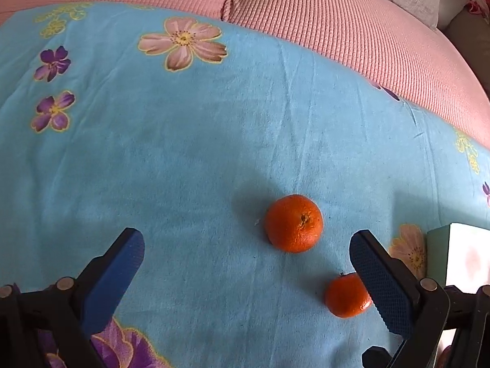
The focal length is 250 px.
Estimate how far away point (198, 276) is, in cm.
14.2
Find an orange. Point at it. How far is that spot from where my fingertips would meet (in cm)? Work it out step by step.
Where the fingertips would meet: pixel (245, 222), depth ≈ 13.1 cm
Orange: pixel (294, 220), depth ≈ 14.9 cm
Forward = object depth - fingertip depth = 14.9 - 13.1 = 1.8 cm
Right of the fingertips ≈ 3.0 cm
Down from the fingertips ≈ 0.4 cm
Distance = √(forward² + right² + down²) = √(1.8² + 3.0² + 0.4²) = 3.5 cm
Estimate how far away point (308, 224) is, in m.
0.148
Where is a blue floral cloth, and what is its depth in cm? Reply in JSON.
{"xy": [92, 120], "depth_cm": 16.6}
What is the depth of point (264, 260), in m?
0.158
